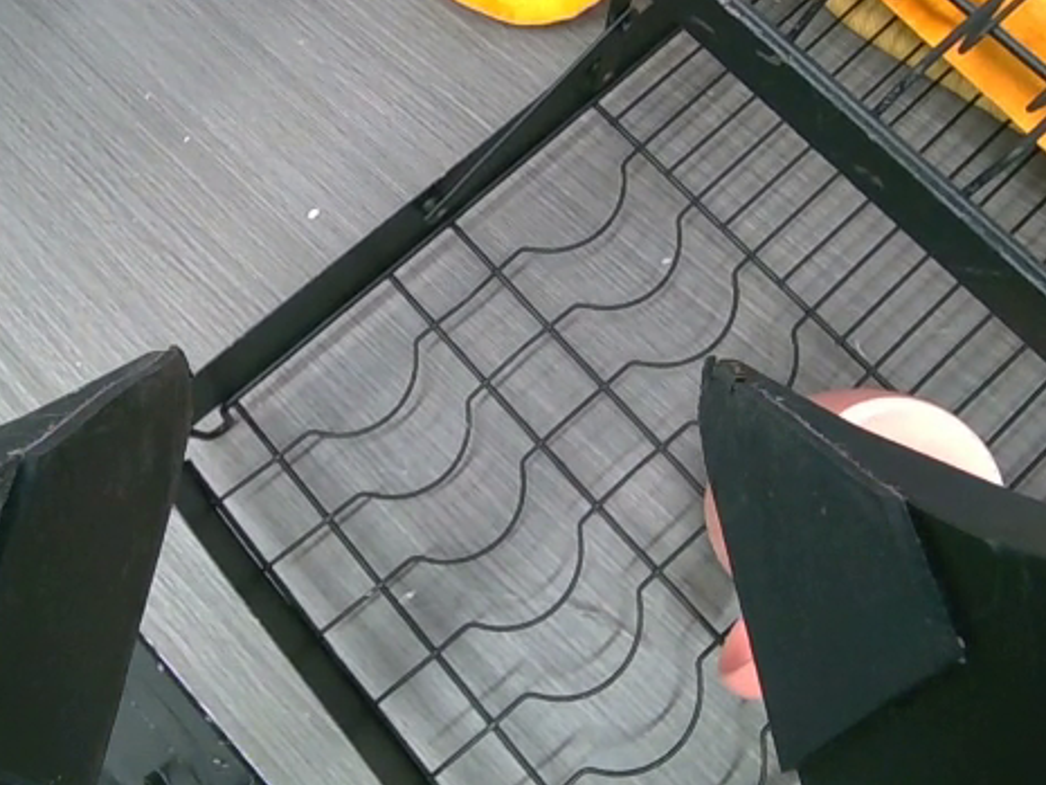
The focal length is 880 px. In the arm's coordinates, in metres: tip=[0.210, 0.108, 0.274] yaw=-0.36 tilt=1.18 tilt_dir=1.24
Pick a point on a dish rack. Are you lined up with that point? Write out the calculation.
Dish rack: at (448, 475)
Where the gripper would land if it went straight down: (483, 483)
Gap right in the image ≈ -0.015 m
Gap up in the image ≈ 0.004 m
Image right, in the arm's axes = (cos(yaw), sin(yaw)) = (cos(-0.36), sin(-0.36)) = (0.936, -0.352)
Image up, in the arm's axes = (-sin(yaw), cos(yaw)) = (0.352, 0.936)
Move = gap right × image right + gap up × image up = -0.015 × (0.936, -0.352) + 0.004 × (0.352, 0.936) = (-0.013, 0.009) m
New position = tip + move = (0.210, 0.108) + (-0.013, 0.009) = (0.197, 0.117) m
Length of the move = √((-0.013)² + 0.009²) = 0.016 m
Lined up (within 0.02 m)? 0.016 < 0.02, so yes
